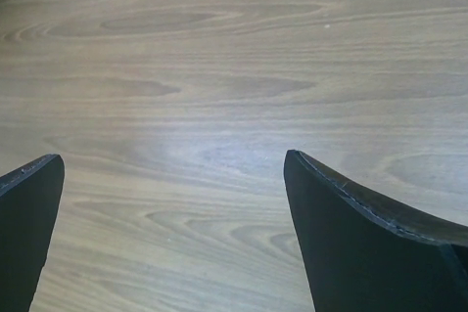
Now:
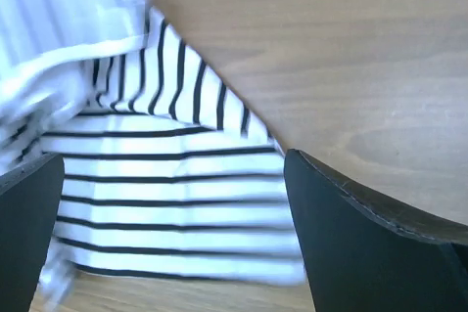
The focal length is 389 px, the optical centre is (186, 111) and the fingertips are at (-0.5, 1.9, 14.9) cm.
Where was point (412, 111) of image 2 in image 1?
[448, 140]
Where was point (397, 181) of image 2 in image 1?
[433, 202]
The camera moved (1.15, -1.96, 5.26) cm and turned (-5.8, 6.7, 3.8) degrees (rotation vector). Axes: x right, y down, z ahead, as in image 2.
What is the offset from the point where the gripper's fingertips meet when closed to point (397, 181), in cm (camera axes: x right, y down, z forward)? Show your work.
Same point in image 1: (433, 202)
Lens distortion: small
Without the rotation = (433, 202) rotated by (5.8, -6.7, -3.8) degrees = (374, 143)
Disparity in y = 143 - 181 = -38 px
Pixels from centre = 143 - 111 = 32 px
Depth = (focal length · move down - pixels from centre · move ahead) / disparity = (389 · (-1.96) - 32 · 5.26) / (-38) = (-762.44 - 168.32) / (-38) = -930.76 / (-38) = 24.5 cm
Right of the camera ≈ 13.5 cm
Down from the camera ≈ 4.5 cm
Offset = (right, down, depth) - fingertips = (13.5, 4.5, 24.5) - (-0.5, 1.9, 14.9) = (14.0, 2.6, 9.6) cm
Would closing now pinch that exact spot? no
